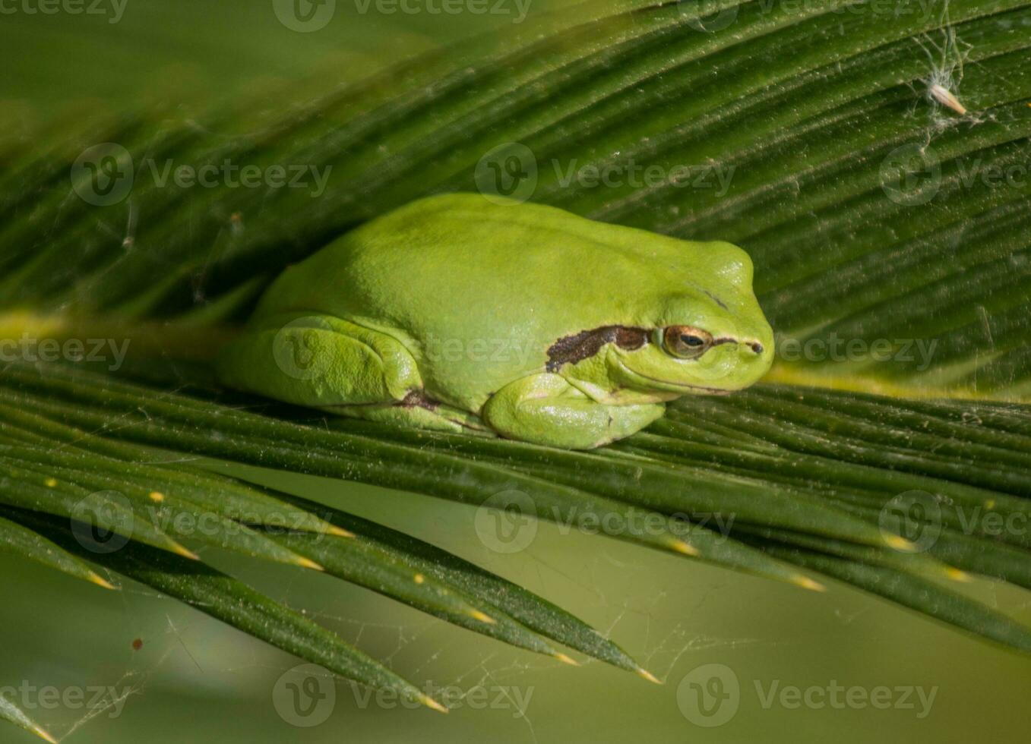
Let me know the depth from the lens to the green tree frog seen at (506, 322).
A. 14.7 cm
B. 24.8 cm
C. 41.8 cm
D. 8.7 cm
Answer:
D
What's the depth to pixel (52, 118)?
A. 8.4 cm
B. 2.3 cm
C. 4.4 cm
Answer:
A
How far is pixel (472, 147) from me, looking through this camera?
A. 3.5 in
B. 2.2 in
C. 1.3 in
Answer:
A
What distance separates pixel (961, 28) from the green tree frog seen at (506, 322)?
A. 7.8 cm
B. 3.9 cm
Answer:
B
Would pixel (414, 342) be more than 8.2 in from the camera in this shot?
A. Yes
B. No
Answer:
B
